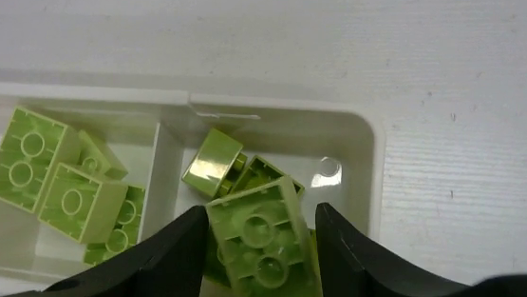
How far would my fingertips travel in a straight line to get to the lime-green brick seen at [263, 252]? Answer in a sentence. Distance from the claw tips to the lime-green brick seen at [263, 252] is estimated at 27 millimeters.
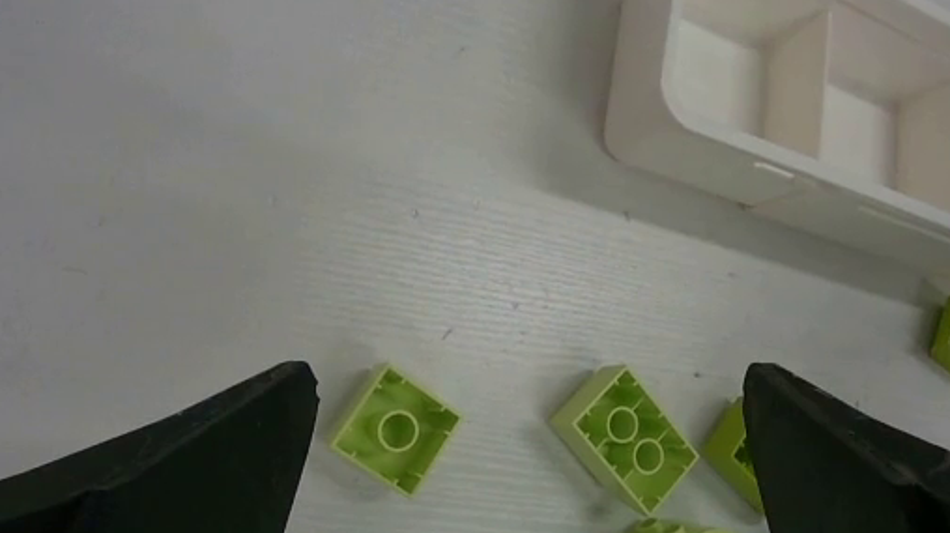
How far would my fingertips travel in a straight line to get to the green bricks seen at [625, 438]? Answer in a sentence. Distance from the claw tips to the green bricks seen at [625, 438] is estimated at 126 millimeters.
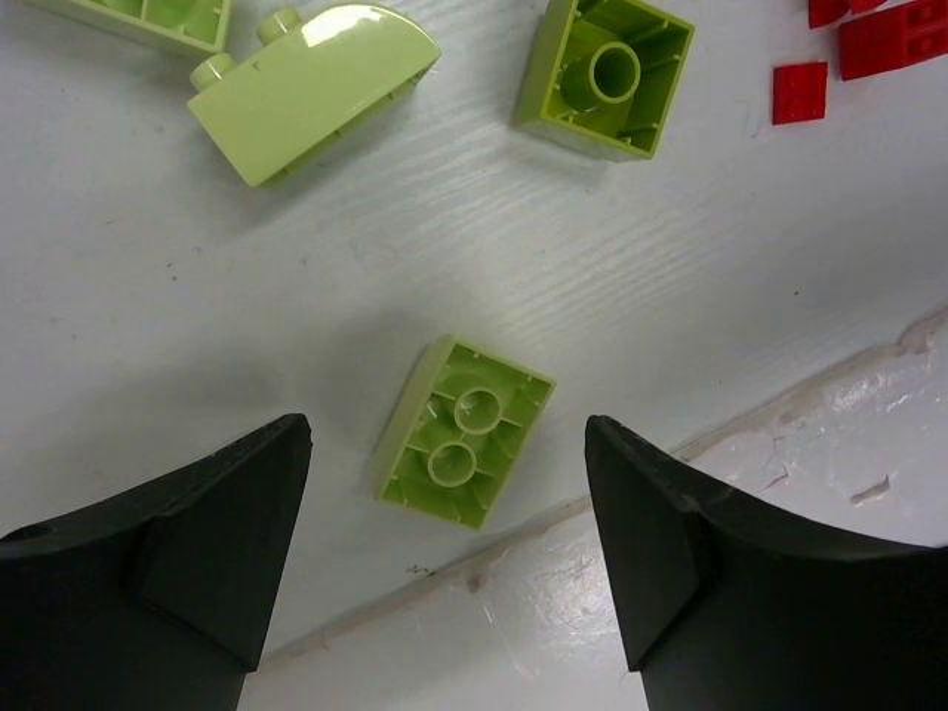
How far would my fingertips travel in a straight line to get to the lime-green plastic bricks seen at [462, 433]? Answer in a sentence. Distance from the claw tips to the lime-green plastic bricks seen at [462, 433] is estimated at 8 millimeters.
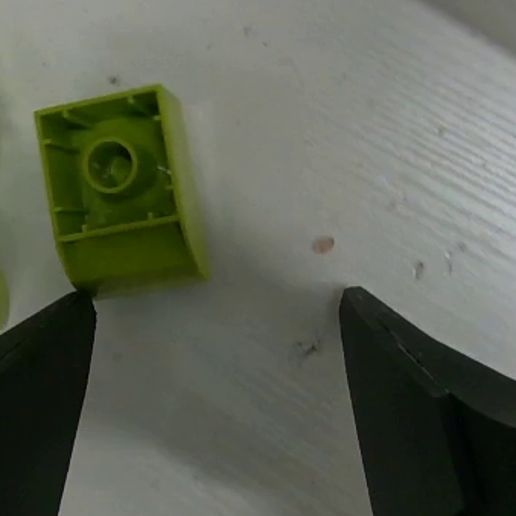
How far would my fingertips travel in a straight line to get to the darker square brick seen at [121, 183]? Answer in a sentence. Distance from the claw tips to the darker square brick seen at [121, 183] is estimated at 37 millimeters.
